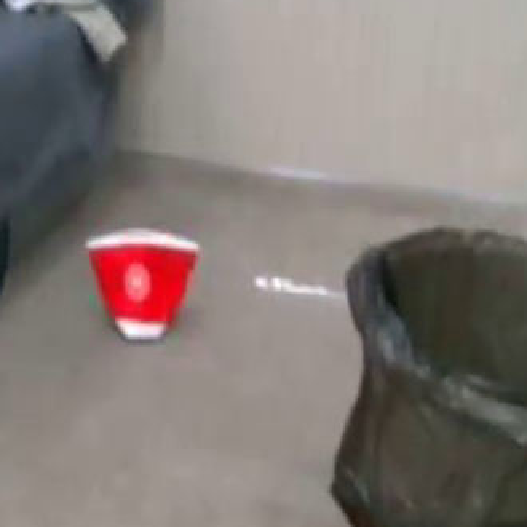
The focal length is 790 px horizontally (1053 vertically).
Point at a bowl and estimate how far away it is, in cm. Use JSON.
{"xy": [144, 285], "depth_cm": 105.3}
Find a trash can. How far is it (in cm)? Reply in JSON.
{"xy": [499, 486], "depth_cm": 54.0}
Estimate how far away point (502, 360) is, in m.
0.731
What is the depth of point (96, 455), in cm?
86.2
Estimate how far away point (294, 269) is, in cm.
127.3
